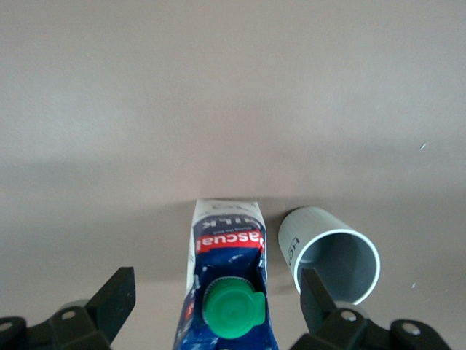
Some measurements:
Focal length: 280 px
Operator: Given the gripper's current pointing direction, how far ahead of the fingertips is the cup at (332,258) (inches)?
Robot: 6.9
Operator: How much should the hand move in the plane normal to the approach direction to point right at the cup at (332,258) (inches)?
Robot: right: 5.1, down: 2.0
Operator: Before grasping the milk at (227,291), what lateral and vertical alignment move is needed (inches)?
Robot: right: 0.2, down: 0.3
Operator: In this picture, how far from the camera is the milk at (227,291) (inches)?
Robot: 6.9
